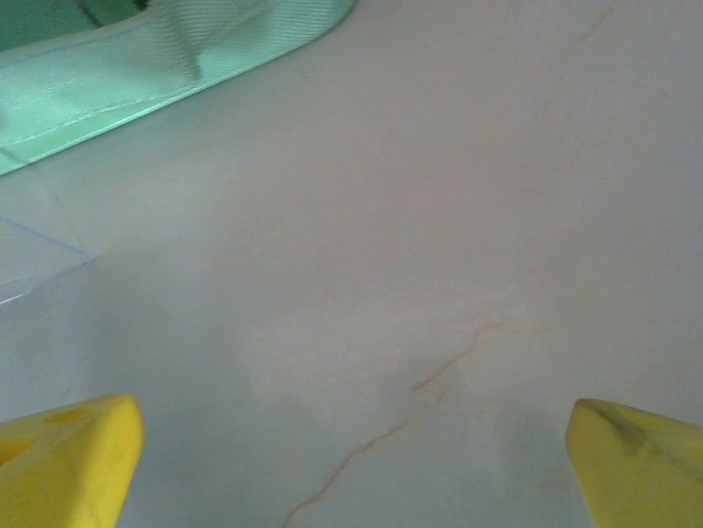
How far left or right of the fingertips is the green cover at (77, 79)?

left by 3.6 in

